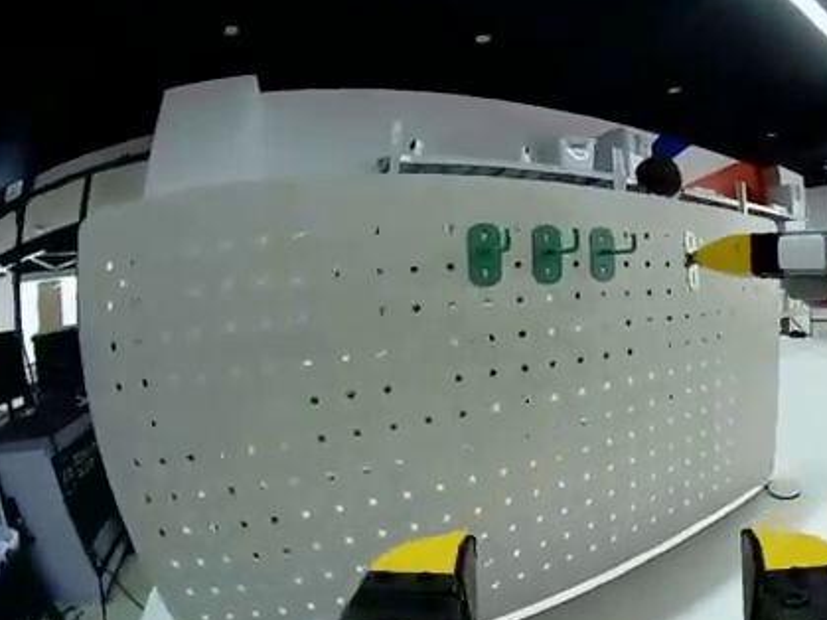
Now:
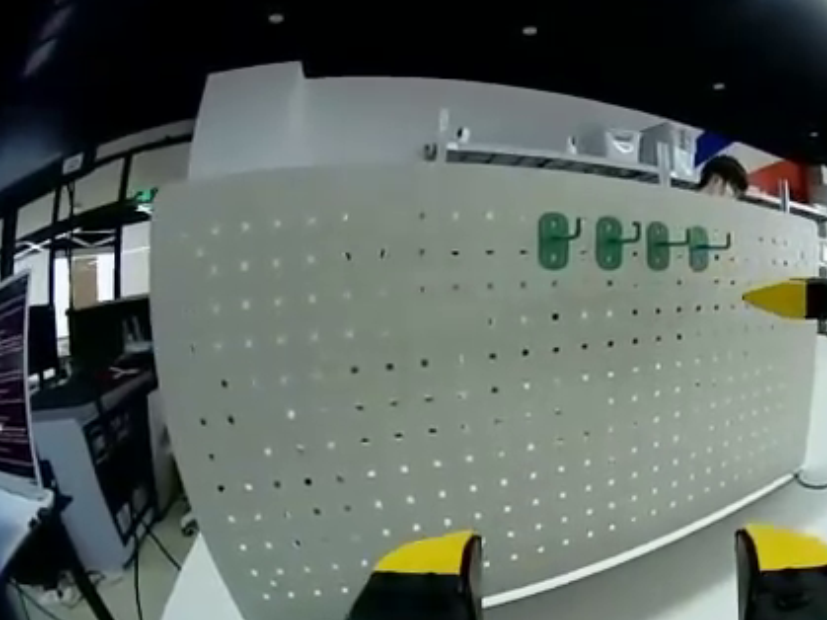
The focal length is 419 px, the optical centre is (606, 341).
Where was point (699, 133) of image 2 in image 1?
[655, 137]
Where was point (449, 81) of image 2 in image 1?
[403, 92]
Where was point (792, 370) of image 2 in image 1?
[754, 379]
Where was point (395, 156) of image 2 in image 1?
[348, 170]
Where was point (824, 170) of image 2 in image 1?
[781, 171]
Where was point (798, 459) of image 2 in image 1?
[766, 469]
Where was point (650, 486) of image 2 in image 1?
[608, 512]
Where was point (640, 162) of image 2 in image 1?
[595, 169]
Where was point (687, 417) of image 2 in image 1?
[644, 437]
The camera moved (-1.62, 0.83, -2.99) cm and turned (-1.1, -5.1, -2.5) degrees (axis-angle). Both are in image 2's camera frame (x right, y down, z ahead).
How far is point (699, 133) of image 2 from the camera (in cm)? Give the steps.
Match in image 1: (655, 137)
Lens distortion: too large to triangulate
Depth by eye ≈ 369.6 cm
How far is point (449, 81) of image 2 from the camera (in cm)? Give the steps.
Match in image 1: (403, 92)
Lens distortion: too large to triangulate
Depth by eye ≈ 237.8 cm
